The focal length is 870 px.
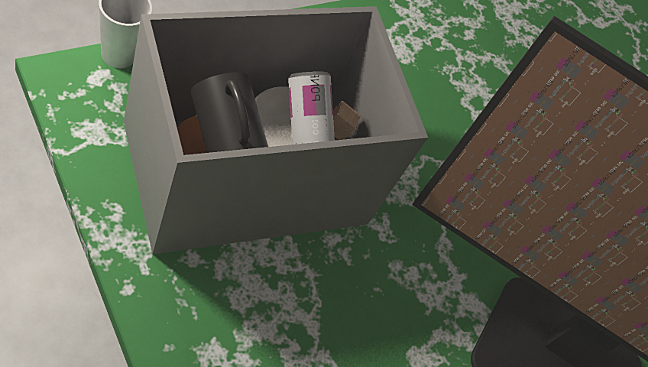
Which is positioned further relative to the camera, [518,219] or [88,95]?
[88,95]

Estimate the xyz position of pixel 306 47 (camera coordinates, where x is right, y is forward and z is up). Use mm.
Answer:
(-23, 1130, 176)

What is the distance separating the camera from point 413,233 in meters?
1.216

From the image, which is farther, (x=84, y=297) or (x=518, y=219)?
(x=84, y=297)

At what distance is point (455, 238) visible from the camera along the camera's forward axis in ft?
4.045

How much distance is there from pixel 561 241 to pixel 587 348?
208mm

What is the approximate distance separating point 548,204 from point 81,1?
1429 mm

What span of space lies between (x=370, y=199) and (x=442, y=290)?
0.546 ft

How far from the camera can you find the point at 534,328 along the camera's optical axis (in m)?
1.182

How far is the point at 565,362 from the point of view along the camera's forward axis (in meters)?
1.168

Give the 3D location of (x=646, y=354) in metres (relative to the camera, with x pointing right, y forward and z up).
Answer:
(0.393, 1.059, -0.208)

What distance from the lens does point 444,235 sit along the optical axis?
4.033 ft

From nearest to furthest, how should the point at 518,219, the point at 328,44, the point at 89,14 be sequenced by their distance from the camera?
1. the point at 518,219
2. the point at 328,44
3. the point at 89,14

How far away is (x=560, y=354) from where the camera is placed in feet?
3.823

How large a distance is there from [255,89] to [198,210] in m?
0.234

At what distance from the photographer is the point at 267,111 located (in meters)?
1.155

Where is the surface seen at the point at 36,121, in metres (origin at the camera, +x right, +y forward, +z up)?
(-0.383, 1.159, 0.082)

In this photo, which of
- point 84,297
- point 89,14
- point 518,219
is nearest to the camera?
point 518,219

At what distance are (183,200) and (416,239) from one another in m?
0.371

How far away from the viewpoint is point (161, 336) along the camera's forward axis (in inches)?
40.89

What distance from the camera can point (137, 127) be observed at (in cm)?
109.1

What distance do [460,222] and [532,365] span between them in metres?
0.238
